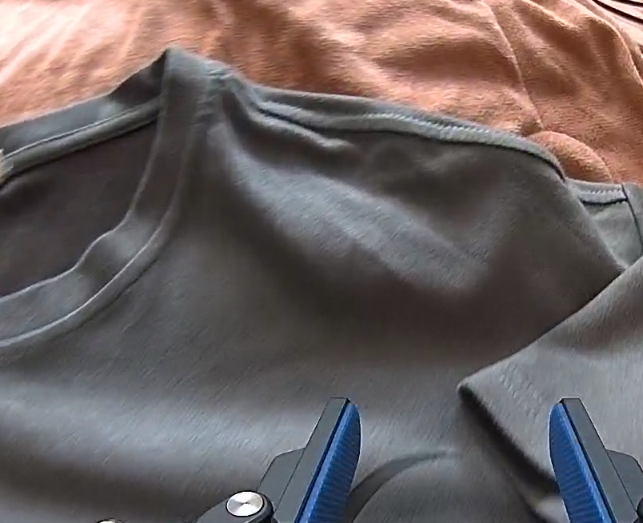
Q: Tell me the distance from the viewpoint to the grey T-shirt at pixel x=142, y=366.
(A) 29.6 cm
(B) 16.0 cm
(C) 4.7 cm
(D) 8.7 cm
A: B
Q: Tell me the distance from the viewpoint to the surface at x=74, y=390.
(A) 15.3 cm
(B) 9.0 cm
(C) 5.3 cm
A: A
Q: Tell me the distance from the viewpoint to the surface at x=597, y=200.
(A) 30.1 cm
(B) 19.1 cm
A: B
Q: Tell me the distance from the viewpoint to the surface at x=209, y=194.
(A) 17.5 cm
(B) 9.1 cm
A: A
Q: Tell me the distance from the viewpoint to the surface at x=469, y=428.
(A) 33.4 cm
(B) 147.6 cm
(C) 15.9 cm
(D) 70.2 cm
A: C
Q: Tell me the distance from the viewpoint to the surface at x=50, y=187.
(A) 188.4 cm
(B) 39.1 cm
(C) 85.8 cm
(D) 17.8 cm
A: D
